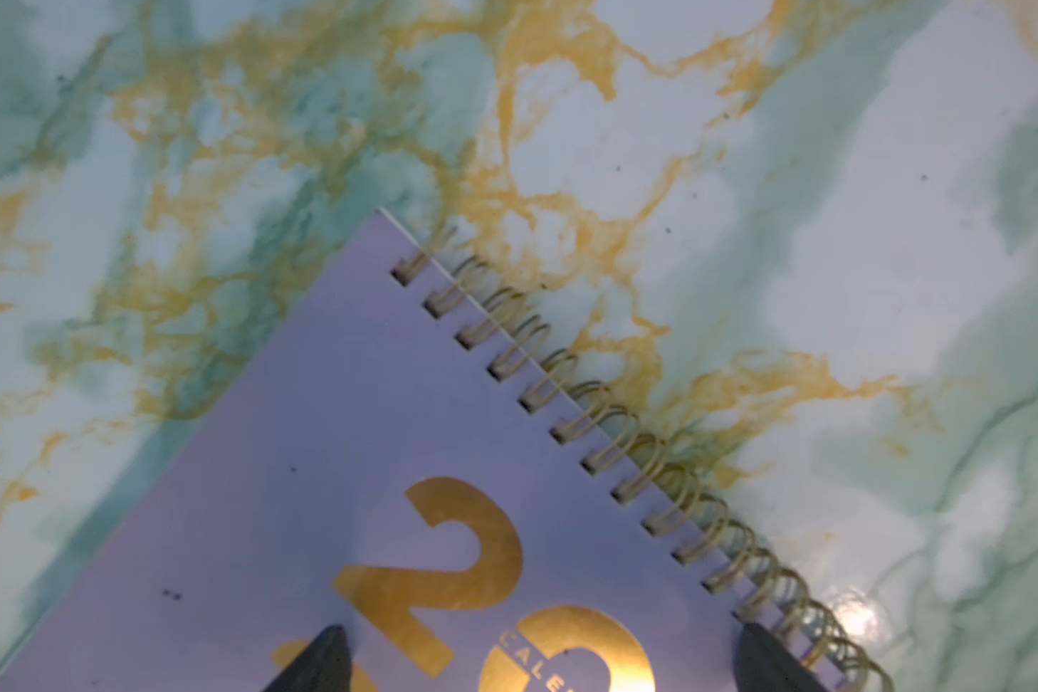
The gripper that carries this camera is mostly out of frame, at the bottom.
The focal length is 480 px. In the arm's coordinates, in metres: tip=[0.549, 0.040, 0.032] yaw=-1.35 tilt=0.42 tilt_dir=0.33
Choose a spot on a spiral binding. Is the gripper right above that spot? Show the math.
Spiral binding: pixel (781, 589)
Going straight down, the gripper lands at: (536, 610)
Error right in the image ~ 0.055 m
Error up in the image ~ 0.006 m
Image right, in the arm's axes = (cos(yaw), sin(yaw)) = (cos(-1.35), sin(-1.35)) = (0.219, -0.976)
Image up, in the arm's axes = (-sin(yaw), cos(yaw)) = (0.976, 0.219)
Move = error right * image right + error up * image up = 0.055 * (0.219, -0.976) + 0.006 * (0.976, 0.219) = (0.018, -0.052) m
New position = tip + move = (0.549, 0.040) + (0.018, -0.052) = (0.567, -0.012) m
Length of the move = sqrt(0.018**2 + (-0.052)**2) = 0.055 m
Lined up (within 0.02 m)? 0.055 >= 0.02, so no
